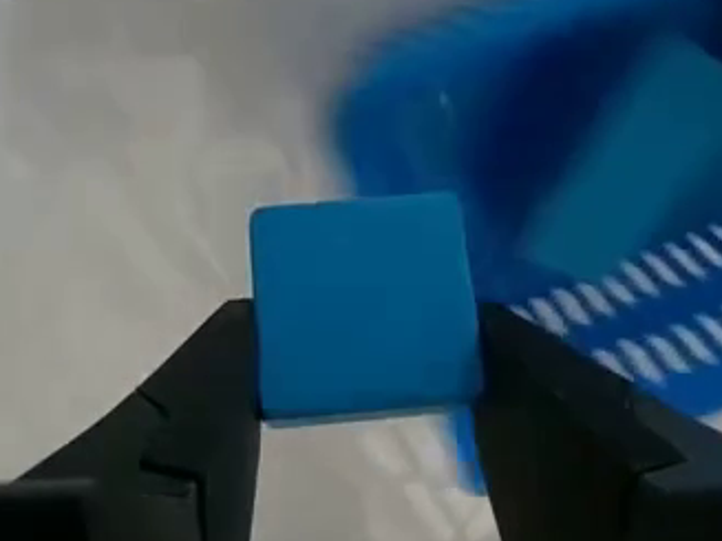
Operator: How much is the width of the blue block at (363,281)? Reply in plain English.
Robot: I'd put it at 2.8 centimeters.
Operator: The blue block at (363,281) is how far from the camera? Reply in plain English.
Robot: Somewhere near 9.3 centimeters.
